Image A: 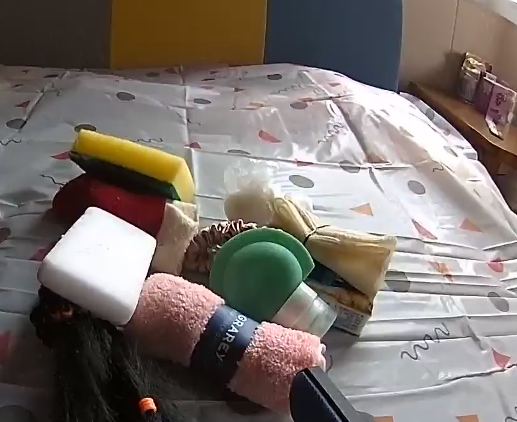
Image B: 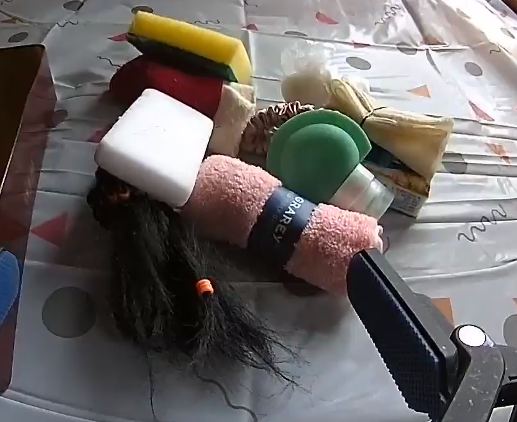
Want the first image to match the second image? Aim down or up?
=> down
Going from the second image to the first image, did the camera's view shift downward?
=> no
